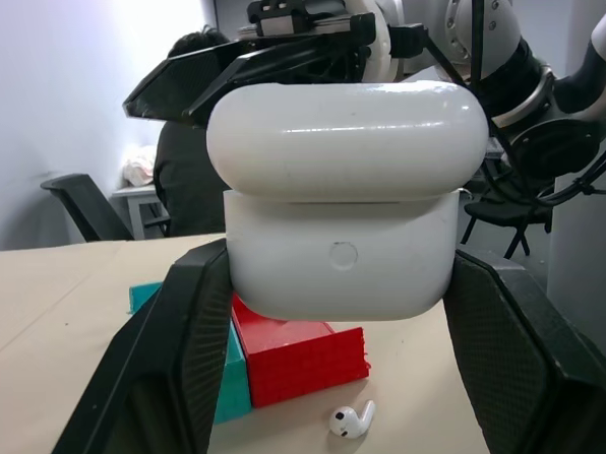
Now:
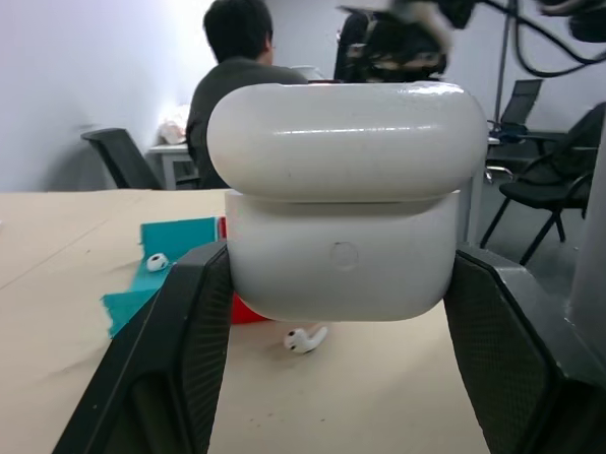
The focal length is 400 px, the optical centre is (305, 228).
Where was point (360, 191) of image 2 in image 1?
moved
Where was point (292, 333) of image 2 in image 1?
[340, 415]
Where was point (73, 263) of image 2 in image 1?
[51, 340]
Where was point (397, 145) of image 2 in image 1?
moved
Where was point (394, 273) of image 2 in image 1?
moved
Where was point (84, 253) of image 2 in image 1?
[62, 325]
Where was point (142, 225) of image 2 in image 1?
[131, 289]
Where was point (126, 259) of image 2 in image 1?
[114, 329]
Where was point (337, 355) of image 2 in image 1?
[393, 436]
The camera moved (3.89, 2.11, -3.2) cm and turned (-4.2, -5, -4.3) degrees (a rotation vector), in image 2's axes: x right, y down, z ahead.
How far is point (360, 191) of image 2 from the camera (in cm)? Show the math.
In image 1: it moved, so can't triangulate
Depth: about 7.6 cm
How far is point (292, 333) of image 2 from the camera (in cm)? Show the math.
In image 1: (340, 415)
Lens distortion: small
With the camera's turn undone = (340, 415) rotated by (4.2, 5, 4.3) degrees = (361, 385)
Disparity in x = 361 - 292 = 69 px
Pixels from centre = 361 - 305 = 56 px
Depth = (focal length * move right - pixels from centre * move ahead) / disparity = (400 * 3.89 - 56 * (-3.2)) / 69 = (1556 - (-179.2)) / 69 = 1735.2 / 69 = 25.1 cm
